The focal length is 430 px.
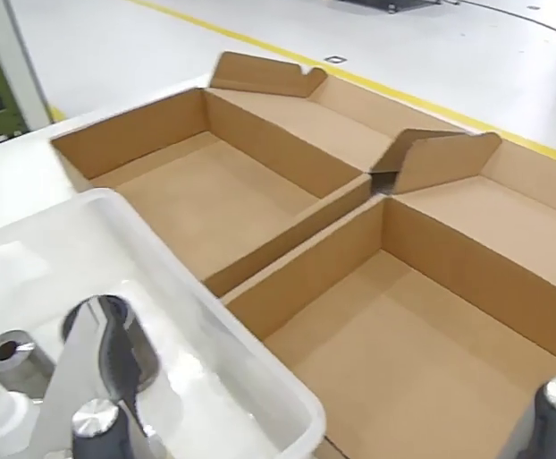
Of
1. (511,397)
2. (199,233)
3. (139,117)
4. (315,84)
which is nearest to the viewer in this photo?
(511,397)

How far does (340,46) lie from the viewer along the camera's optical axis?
2751 mm

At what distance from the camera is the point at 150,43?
2913 millimetres

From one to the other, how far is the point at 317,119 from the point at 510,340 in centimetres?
40.2

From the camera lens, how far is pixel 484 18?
313.5 centimetres

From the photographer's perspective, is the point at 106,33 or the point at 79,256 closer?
the point at 79,256

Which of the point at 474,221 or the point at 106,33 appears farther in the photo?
the point at 106,33

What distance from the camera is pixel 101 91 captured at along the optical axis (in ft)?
7.787

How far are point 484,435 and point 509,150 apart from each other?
0.378 m

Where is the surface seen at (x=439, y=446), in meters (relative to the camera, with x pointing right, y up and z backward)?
(0.114, -0.159, -0.285)

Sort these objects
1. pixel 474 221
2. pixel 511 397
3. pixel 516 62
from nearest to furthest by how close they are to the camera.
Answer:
pixel 511 397 < pixel 474 221 < pixel 516 62

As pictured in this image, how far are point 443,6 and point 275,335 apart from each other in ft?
12.442

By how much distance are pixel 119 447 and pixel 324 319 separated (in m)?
0.318

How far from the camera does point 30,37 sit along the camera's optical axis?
10.349ft

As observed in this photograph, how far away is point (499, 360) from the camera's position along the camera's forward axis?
33.3 centimetres

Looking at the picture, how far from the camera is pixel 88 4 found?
3.742 metres

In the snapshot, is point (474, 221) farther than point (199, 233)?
No

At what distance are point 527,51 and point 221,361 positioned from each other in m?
3.041

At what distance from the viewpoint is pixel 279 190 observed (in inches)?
21.43

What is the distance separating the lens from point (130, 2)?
3741 mm

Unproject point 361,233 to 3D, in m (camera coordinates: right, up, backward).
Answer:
(0.078, -0.004, -0.413)

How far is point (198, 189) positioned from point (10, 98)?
2.810 ft

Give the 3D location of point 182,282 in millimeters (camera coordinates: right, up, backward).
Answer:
(-68, -38, -316)
